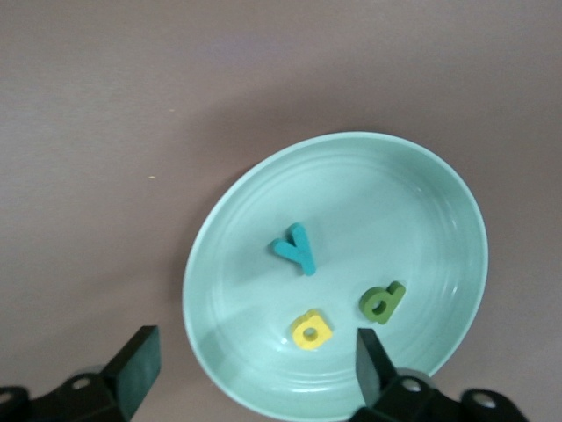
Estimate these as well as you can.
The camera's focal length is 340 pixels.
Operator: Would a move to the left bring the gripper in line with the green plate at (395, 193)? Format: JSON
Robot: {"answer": false}
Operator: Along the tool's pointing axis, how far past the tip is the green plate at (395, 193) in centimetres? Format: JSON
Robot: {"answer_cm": 6.7}
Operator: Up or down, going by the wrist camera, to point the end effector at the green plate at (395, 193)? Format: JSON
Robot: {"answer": "up"}
